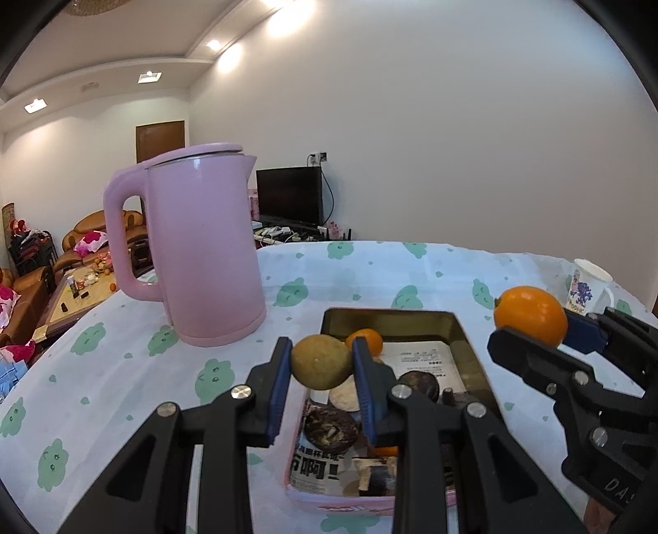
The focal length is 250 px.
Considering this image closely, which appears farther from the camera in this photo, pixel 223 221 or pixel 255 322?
pixel 255 322

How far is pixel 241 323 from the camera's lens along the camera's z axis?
28.8 centimetres

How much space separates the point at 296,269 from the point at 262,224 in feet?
6.35

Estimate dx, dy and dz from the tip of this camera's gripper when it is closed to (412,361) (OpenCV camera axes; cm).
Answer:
(9.7, 5.2, 11.9)

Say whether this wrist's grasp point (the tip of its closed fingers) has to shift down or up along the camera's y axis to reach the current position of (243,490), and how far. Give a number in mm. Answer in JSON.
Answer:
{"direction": "down", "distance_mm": 17}

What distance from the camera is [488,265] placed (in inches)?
15.23

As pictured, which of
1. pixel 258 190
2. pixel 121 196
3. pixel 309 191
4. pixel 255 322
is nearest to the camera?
pixel 121 196

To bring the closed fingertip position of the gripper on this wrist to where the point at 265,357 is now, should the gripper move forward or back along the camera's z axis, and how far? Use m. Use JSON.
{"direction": "forward", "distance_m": 0.129}

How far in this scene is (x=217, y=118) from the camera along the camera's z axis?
2.48 m

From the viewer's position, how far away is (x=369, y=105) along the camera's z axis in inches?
51.63

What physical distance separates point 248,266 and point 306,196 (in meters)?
1.59

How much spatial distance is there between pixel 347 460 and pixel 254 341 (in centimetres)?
18.0

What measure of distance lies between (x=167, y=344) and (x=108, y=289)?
1393mm

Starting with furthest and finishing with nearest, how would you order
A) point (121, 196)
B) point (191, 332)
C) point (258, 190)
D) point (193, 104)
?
1. point (193, 104)
2. point (258, 190)
3. point (191, 332)
4. point (121, 196)

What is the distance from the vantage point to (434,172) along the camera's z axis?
122.8 centimetres

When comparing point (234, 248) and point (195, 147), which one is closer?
point (195, 147)

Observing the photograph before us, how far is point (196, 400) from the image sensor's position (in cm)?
19.9

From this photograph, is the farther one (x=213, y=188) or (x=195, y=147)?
(x=213, y=188)

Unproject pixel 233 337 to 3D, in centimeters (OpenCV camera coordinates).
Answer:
(-10.7, 6.8, 28.2)

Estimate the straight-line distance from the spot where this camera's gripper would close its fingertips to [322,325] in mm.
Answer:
123

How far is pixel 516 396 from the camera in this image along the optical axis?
0.18 metres

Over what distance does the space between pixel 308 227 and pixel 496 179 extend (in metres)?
1.31

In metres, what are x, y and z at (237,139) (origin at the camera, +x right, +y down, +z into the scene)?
(-0.935, -1.562, 2.337)

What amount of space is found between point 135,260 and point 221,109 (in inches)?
82.86

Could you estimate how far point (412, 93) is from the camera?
1103 mm

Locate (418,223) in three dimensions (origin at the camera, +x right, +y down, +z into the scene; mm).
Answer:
(577, -348, 1402)

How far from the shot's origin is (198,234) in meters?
0.23
